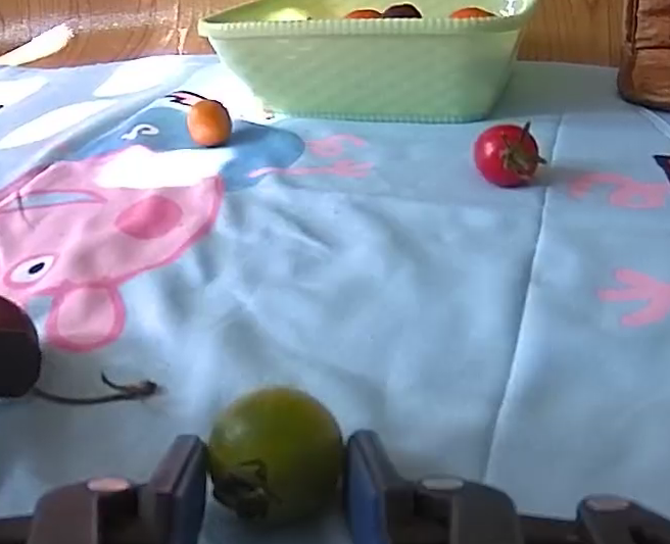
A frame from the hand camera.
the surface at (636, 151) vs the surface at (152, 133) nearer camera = the surface at (636, 151)
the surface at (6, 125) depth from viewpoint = 45.1 cm
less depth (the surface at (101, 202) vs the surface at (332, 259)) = the surface at (332, 259)
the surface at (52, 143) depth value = 39.1 cm
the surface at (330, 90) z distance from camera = 37.7 cm
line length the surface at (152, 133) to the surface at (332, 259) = 17.3 cm
